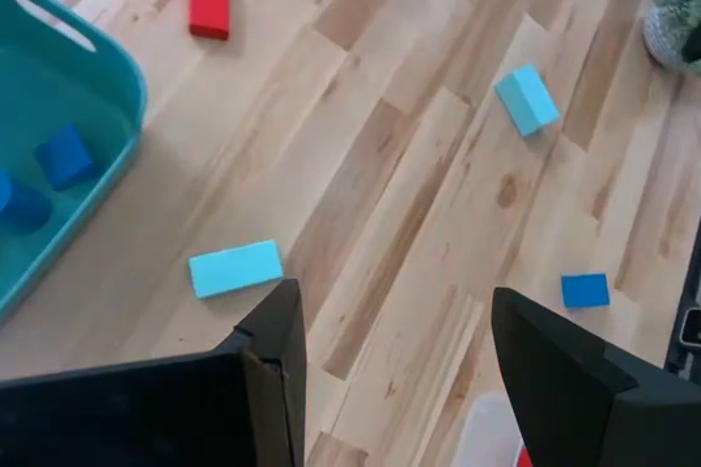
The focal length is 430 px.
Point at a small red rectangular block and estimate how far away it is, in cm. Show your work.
Pixel: (205, 21)
Endpoints: (190, 18), (229, 18)
Apparent size = 229 − 190 = 39 px
True size ≈ 2.9 cm
Distance from the camera = focal length × true size / apparent size = 430 × 2.9 / 39 = 32.0 cm
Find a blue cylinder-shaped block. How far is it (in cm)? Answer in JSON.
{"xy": [11, 207], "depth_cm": 22.9}
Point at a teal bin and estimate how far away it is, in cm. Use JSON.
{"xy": [58, 76], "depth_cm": 29.1}
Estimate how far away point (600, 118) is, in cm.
48.4
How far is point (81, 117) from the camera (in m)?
0.294
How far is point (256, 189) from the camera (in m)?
0.334
